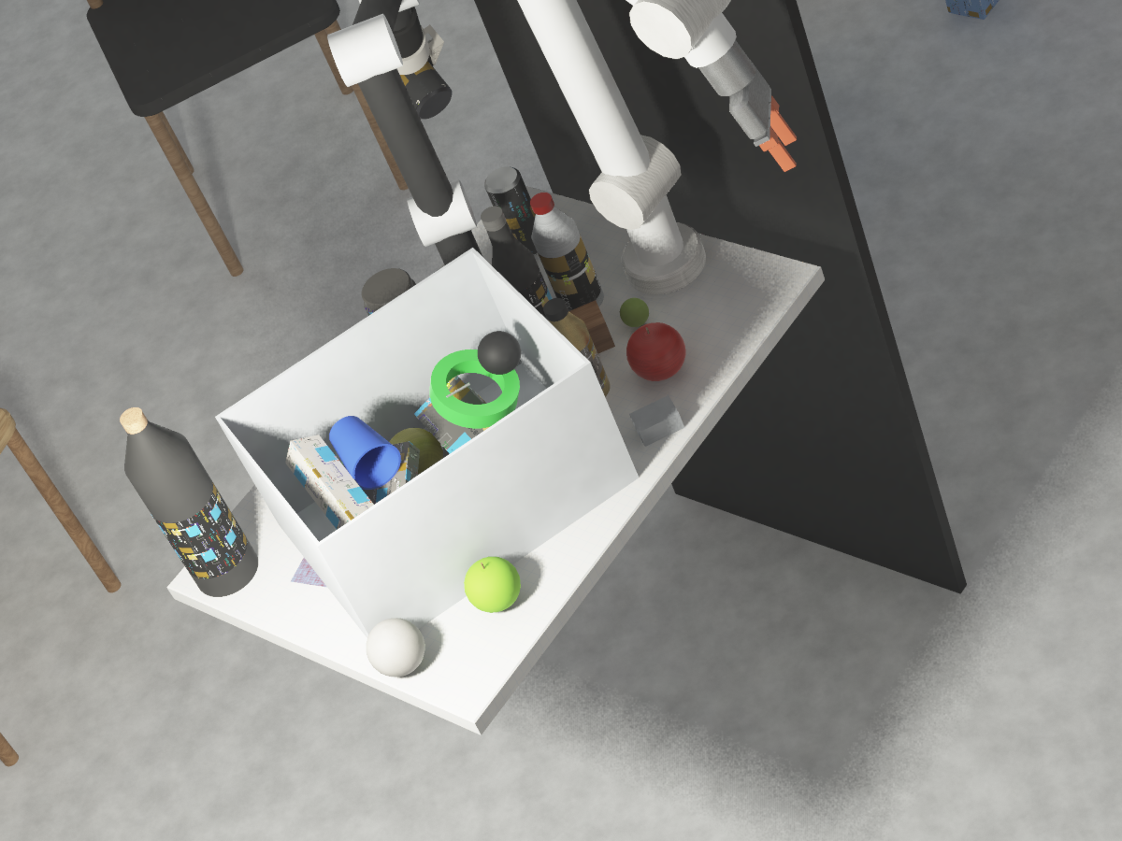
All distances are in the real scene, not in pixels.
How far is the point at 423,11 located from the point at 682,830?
2.270m

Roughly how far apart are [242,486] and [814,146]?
1.670m

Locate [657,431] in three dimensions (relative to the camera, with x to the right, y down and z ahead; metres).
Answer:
(0.125, 0.014, 3.234)

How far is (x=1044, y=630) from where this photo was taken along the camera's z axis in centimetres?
386.5

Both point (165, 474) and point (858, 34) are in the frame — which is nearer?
point (165, 474)

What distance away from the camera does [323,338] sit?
481.9 centimetres

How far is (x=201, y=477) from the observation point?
10.409ft

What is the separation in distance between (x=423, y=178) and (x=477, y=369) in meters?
0.265

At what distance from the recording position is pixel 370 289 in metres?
3.463

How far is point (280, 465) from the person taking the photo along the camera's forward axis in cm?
328.8

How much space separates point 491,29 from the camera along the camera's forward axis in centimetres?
355.0

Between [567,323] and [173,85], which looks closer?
[567,323]

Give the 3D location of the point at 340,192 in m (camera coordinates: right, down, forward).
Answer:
(-0.448, -0.465, 5.105)

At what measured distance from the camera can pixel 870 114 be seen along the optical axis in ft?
15.695

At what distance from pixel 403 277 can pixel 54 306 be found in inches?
73.30

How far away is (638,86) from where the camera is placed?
3.440 metres

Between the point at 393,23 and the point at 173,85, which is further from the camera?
the point at 173,85

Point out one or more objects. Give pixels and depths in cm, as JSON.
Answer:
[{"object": "bottle", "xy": [564, 254], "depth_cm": 336.1}]
